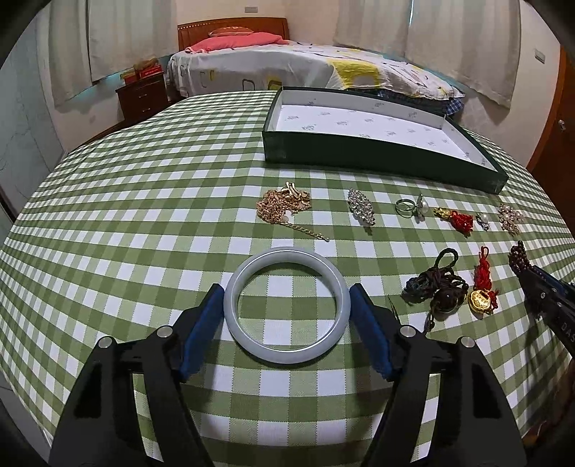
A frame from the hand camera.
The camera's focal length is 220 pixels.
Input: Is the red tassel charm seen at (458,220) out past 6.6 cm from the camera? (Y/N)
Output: Y
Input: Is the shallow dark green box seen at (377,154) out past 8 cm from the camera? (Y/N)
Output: Y
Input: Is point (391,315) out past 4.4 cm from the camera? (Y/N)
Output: Y
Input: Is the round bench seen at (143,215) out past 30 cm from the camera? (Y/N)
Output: N
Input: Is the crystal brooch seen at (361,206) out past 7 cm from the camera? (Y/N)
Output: Y
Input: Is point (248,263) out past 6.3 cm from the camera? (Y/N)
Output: Y
